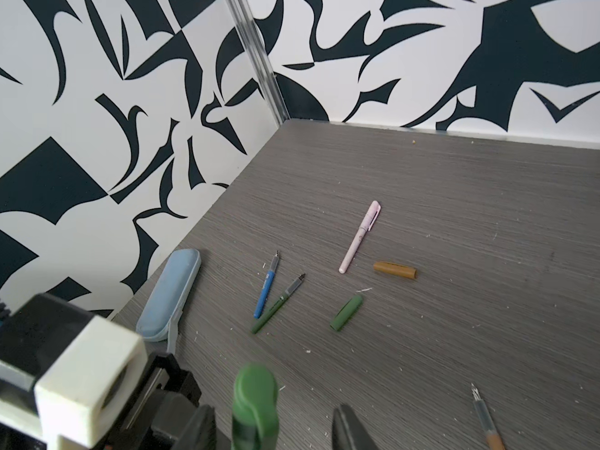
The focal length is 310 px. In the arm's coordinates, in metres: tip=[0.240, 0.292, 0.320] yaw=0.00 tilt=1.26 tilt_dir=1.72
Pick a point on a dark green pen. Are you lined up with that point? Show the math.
Dark green pen: pixel (293, 287)
Where the gripper would land, going straight down: (271, 419)
Gap right in the image ~ -0.094 m, after correcting for the viewing angle (in raw pixels, the point is right of the landing spot)
Gap up in the image ~ 0.266 m
Image right, in the arm's axes = (cos(yaw), sin(yaw)) = (cos(0.00), sin(0.00)) = (1.000, 0.000)
Image up, in the arm's axes = (-sin(yaw), cos(yaw)) = (0.000, 1.000)
Move = gap right * image right + gap up * image up = -0.094 * (1.000, 0.000) + 0.266 * (0.000, 1.000) = (-0.094, 0.266) m
Goal = tip + move = (0.240, 0.292) + (-0.094, 0.266) = (0.146, 0.558) m
Length of the move = sqrt((-0.094)**2 + 0.266**2) = 0.282 m
Lined up (within 0.02 m)? 0.282 >= 0.02, so no
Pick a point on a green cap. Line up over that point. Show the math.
Green cap: pixel (348, 310)
Where the gripper would land, going straight down: (271, 419)
Gap right in the image ~ -0.014 m, after correcting for the viewing angle (in raw pixels, the point is right of the landing spot)
Gap up in the image ~ 0.205 m
Image right, in the arm's axes = (cos(yaw), sin(yaw)) = (cos(0.00), sin(0.00)) = (1.000, 0.000)
Image up, in the arm's axes = (-sin(yaw), cos(yaw)) = (0.000, 1.000)
Move = gap right * image right + gap up * image up = -0.014 * (1.000, 0.000) + 0.205 * (0.000, 1.000) = (-0.014, 0.205) m
Goal = tip + move = (0.240, 0.292) + (-0.014, 0.205) = (0.226, 0.497) m
Length of the move = sqrt((-0.014)**2 + 0.205**2) = 0.205 m
Lined up already (within 0.02 m)? 0.205 >= 0.02, so no
